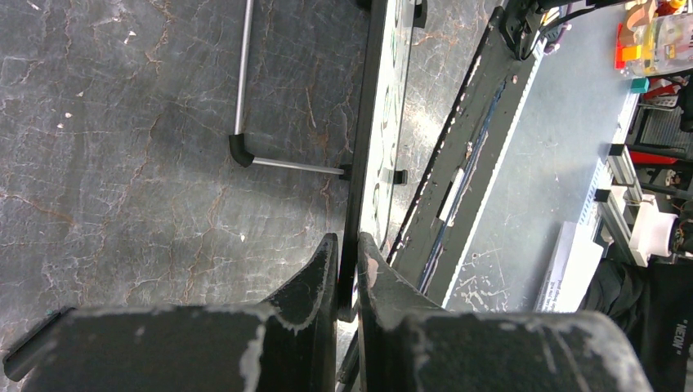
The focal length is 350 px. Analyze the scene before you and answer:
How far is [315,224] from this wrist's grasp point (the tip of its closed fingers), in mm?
167

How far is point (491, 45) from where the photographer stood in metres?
0.443

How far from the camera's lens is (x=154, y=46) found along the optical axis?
0.720ft

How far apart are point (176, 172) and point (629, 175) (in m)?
0.966

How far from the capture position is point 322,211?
316 mm

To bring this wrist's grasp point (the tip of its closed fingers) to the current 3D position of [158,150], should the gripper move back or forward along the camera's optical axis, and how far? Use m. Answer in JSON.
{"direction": "forward", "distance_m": 0.080}

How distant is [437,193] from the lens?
416 mm

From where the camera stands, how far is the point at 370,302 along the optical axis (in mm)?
78

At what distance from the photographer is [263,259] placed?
28.7cm

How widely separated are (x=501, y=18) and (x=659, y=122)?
4.918 meters

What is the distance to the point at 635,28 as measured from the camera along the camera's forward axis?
2.338ft

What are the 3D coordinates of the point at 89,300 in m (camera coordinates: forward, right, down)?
(0.216, -0.162, 0.064)

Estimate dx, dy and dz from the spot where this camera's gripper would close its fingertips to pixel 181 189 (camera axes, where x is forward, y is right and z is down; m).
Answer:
(0.092, -0.115, -0.024)

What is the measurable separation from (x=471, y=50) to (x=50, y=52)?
0.396 meters

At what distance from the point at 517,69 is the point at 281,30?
1.179 ft

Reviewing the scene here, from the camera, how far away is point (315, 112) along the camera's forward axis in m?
0.299

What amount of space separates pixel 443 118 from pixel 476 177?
0.102m

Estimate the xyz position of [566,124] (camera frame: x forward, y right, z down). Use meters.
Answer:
(0.615, 0.377, -0.127)

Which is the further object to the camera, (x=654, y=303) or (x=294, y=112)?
(x=654, y=303)

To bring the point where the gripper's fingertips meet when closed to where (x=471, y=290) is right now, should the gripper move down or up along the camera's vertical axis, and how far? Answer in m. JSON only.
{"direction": "down", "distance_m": 0.110}

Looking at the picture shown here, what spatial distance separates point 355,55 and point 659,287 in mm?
1199

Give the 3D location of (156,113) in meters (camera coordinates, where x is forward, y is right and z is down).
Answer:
(0.225, -0.126, -0.054)

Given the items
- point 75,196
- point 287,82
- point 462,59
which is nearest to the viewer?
point 75,196

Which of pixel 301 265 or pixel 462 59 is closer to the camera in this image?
pixel 301 265

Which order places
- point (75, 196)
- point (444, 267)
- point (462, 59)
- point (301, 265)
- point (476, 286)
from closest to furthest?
1. point (75, 196)
2. point (301, 265)
3. point (462, 59)
4. point (444, 267)
5. point (476, 286)

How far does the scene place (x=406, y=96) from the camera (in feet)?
1.192
